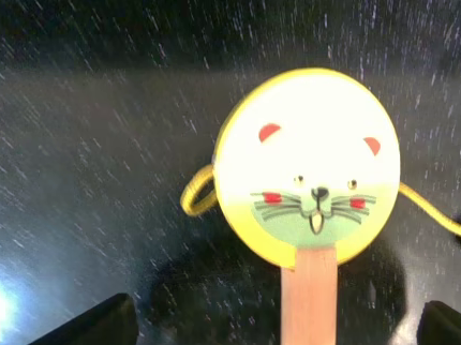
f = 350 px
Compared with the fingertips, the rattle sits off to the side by 0.2 inches right.
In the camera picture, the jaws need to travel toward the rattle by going up.
